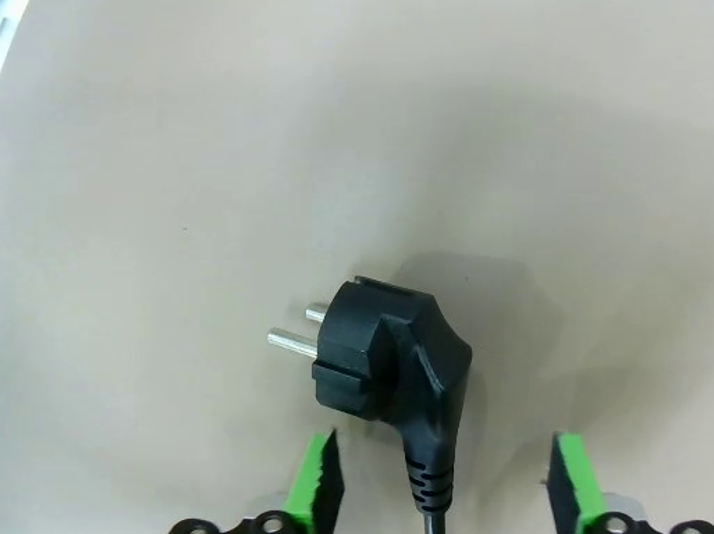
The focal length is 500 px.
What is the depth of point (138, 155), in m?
0.134
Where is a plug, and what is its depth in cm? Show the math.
Pixel: (390, 363)
Opposite edges: (362, 417), (459, 338)
Span in pixels = √((459 − 362)² + (417 − 338)²) = 125 px
Actual span ≈ 3.2 cm
Depth = focal length × actual span ÷ span in pixels = 500 × 3.2 ÷ 125 = 12.8 cm
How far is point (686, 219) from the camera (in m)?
0.138
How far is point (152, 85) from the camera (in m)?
0.128
